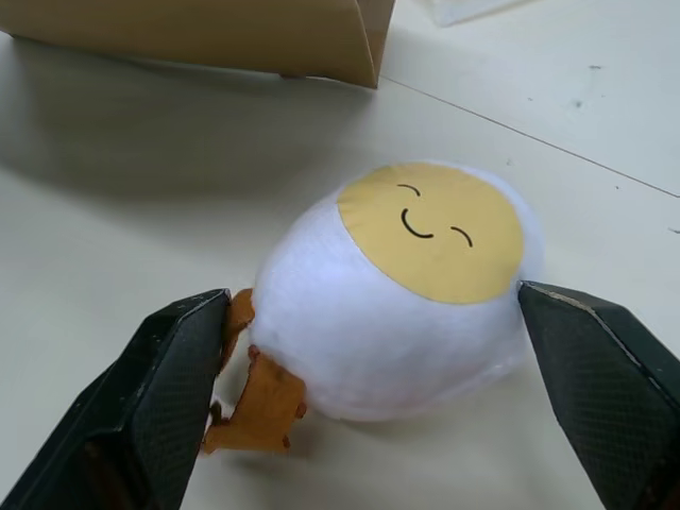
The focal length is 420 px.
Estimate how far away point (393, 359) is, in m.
0.091
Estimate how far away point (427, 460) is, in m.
0.104
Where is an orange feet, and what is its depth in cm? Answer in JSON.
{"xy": [260, 388], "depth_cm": 9.1}
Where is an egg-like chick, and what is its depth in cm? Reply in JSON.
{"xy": [398, 299], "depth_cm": 9.4}
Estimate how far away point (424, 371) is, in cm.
9.0
